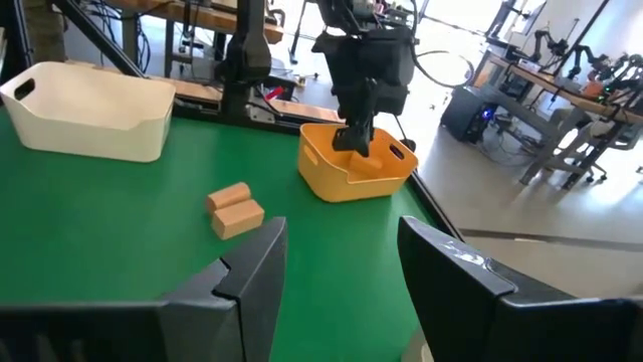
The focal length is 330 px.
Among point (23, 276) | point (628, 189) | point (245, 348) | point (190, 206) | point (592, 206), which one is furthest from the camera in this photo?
point (628, 189)

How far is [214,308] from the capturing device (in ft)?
0.17

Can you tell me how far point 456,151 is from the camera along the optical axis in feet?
10.25

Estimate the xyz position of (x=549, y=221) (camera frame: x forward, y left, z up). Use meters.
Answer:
(2.464, -1.754, -0.342)

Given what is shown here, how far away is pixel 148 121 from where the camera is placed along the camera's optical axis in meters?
0.45

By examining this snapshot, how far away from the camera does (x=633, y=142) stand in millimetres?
3025

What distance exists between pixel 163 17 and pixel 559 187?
11.386 feet

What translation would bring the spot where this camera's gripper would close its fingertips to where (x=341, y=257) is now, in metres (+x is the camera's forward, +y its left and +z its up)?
(0.338, -0.019, -0.092)

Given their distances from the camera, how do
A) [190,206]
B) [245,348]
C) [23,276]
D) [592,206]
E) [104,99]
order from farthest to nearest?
[592,206]
[104,99]
[190,206]
[23,276]
[245,348]

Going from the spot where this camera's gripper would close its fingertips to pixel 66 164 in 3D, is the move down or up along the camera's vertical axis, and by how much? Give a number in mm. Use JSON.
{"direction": "up", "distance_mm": 36}

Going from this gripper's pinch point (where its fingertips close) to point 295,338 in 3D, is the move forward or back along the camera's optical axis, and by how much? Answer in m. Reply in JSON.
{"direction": "forward", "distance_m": 0.226}

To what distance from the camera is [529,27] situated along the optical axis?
3.37 metres

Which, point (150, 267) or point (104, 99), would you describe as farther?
point (104, 99)

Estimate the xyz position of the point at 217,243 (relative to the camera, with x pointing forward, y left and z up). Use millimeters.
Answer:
(407, 128, -83)

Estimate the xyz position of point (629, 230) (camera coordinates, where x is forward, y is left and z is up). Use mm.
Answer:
(2680, -2578, -448)

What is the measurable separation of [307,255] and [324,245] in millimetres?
32

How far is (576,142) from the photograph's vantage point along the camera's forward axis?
112.30 inches

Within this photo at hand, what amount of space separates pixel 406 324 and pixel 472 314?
36.4 cm

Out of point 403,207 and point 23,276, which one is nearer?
point 23,276

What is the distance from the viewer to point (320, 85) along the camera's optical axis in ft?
11.52

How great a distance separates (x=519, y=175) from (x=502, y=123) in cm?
63.4

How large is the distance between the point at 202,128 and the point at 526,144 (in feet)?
11.15

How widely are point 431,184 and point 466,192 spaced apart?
29.8 centimetres

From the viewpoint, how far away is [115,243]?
0.36 m

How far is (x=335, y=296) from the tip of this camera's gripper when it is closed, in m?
0.31

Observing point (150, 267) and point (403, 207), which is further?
point (403, 207)

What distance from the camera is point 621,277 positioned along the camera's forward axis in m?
2.10
